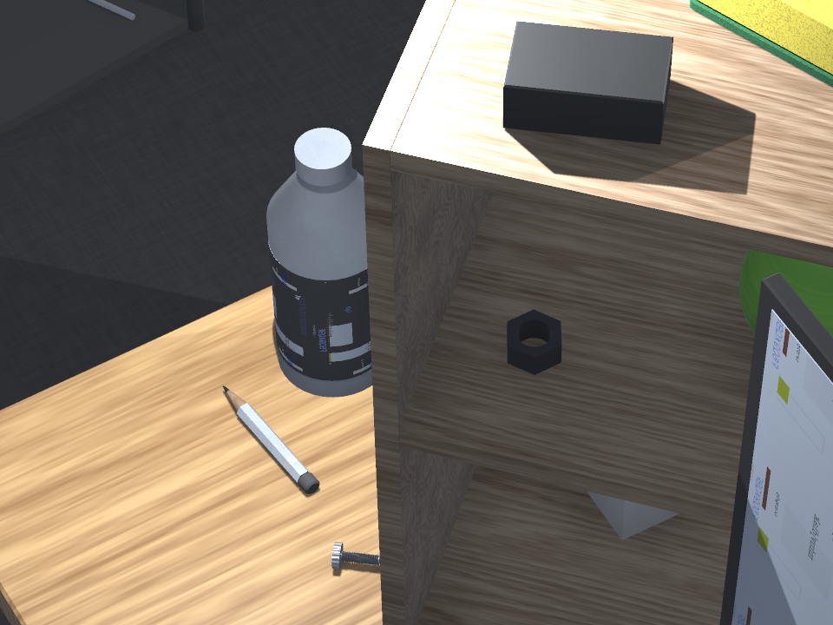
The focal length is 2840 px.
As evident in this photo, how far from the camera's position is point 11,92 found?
2782mm

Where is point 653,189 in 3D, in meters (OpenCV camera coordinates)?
(0.098, -0.050, 1.167)

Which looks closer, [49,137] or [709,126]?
[709,126]

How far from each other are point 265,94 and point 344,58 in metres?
0.09

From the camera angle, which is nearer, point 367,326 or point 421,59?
point 421,59

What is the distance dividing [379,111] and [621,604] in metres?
0.40

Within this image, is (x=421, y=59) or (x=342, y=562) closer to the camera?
(x=421, y=59)

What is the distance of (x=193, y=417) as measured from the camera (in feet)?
5.23

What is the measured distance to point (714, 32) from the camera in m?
1.23

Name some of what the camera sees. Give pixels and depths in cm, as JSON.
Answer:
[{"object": "bolt", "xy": [351, 557], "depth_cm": 152.0}, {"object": "nut", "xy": [537, 330], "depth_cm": 136.0}]

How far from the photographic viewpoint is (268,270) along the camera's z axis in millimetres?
2647

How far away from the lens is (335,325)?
1553mm

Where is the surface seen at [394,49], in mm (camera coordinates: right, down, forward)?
(-22, -262, 2830)

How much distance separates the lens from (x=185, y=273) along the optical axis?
8.679ft

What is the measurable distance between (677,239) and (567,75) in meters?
0.25

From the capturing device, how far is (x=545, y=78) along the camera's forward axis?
1173 millimetres

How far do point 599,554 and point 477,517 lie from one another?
0.07 meters

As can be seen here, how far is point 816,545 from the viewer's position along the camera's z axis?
3.698 feet
